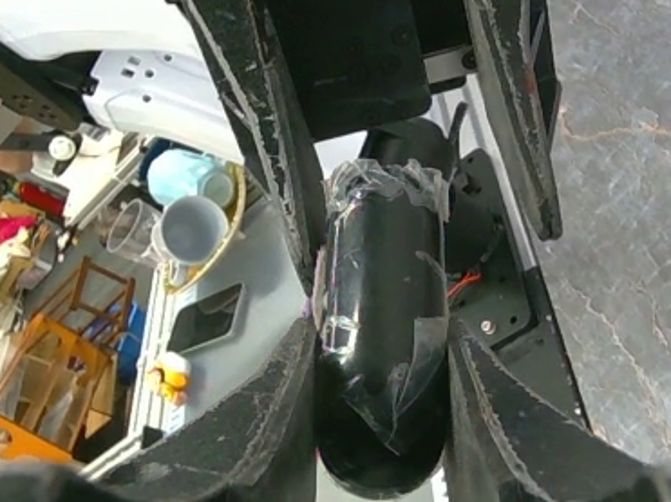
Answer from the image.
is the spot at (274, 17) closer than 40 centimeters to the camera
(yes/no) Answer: yes
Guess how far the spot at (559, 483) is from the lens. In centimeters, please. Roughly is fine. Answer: 7 centimeters
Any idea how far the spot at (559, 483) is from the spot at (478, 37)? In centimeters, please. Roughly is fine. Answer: 13 centimeters
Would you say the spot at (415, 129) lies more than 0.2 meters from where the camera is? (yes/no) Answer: yes
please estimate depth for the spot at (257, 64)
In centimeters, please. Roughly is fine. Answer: 16 centimeters
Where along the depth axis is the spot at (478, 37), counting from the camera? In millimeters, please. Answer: 170 millimeters
